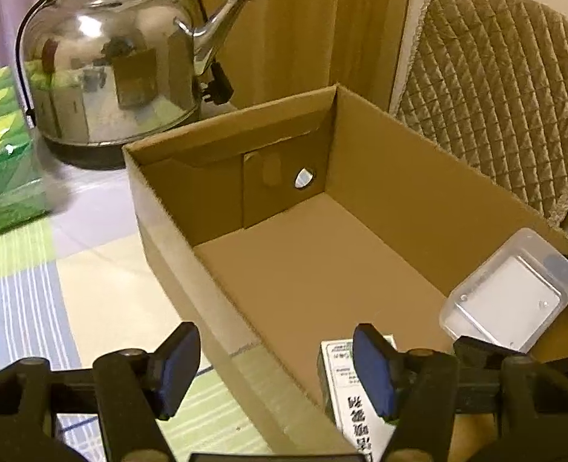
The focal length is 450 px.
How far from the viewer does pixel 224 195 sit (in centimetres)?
40.1

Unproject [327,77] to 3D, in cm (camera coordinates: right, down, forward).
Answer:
(8.5, -29.8, 84.0)

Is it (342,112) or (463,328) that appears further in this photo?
(342,112)

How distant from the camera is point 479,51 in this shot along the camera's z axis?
26.89 inches

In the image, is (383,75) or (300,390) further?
(383,75)

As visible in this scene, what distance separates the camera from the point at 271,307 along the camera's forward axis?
375 mm

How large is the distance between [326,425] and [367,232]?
11.63 inches

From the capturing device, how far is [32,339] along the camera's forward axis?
328mm

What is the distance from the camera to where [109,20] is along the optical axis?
0.43m

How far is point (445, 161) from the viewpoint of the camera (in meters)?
0.34

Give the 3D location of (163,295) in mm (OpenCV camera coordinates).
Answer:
(-104, 55, 377)

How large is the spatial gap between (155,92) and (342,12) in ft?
1.44

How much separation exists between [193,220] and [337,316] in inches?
5.99

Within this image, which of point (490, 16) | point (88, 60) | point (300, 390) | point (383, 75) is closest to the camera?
point (300, 390)

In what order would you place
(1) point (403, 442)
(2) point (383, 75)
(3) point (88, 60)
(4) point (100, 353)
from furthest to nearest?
(2) point (383, 75)
(3) point (88, 60)
(4) point (100, 353)
(1) point (403, 442)

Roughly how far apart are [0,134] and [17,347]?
8.42 inches

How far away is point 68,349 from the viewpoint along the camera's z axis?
32.6 centimetres

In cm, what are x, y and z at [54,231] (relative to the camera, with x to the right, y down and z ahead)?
(-23.6, 0.1, 42.2)

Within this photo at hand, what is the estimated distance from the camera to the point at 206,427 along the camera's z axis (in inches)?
11.57

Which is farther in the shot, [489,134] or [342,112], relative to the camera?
[489,134]

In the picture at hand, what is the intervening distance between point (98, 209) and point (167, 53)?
19.3 centimetres

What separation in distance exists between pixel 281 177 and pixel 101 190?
20.6 cm

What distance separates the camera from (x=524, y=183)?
0.68 metres
